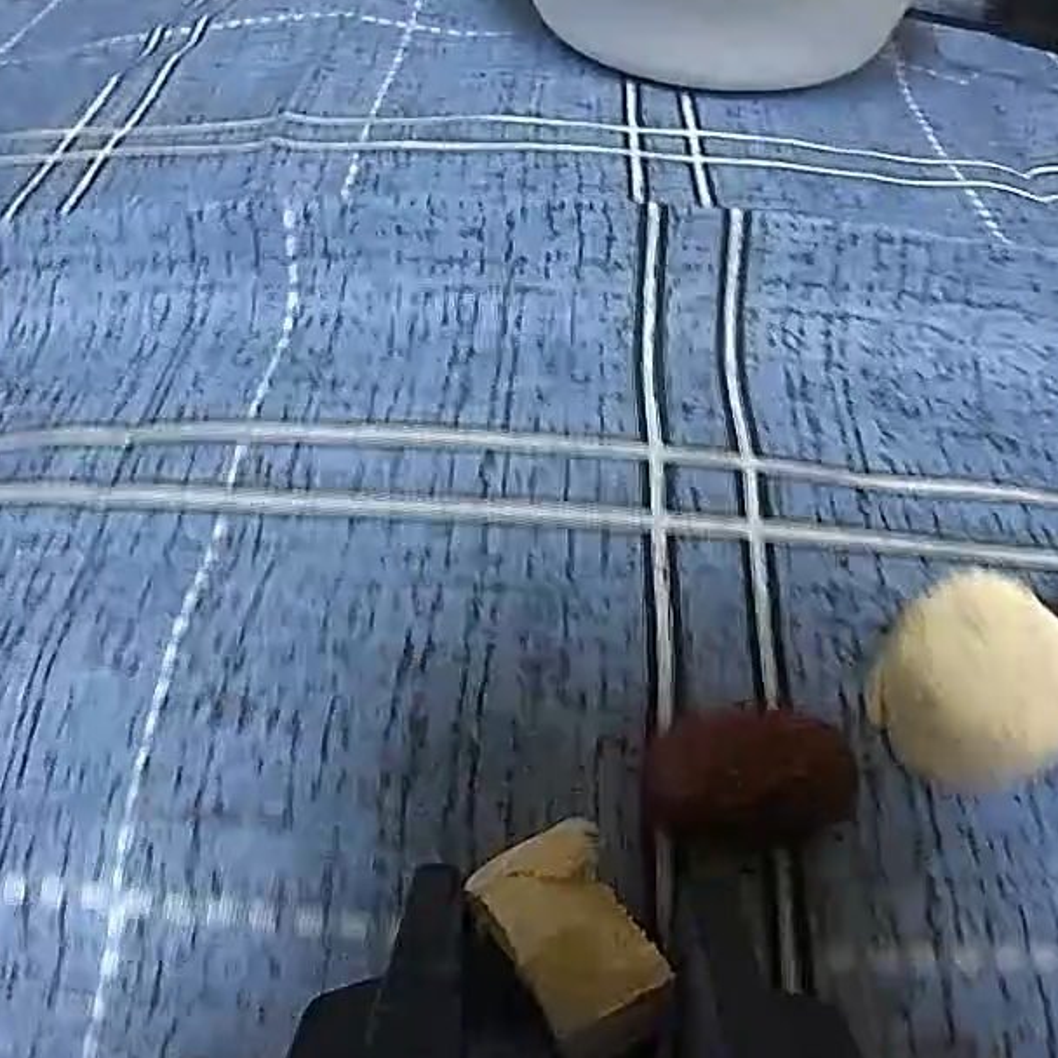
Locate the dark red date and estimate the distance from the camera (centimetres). (749, 773), 12.6 cm
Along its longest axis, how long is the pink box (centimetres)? This photo doesn't show any pink box.
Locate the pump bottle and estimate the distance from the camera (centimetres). I don't see the pump bottle anywhere in the frame.
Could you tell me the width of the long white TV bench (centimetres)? This photo doesn't show any long white TV bench.
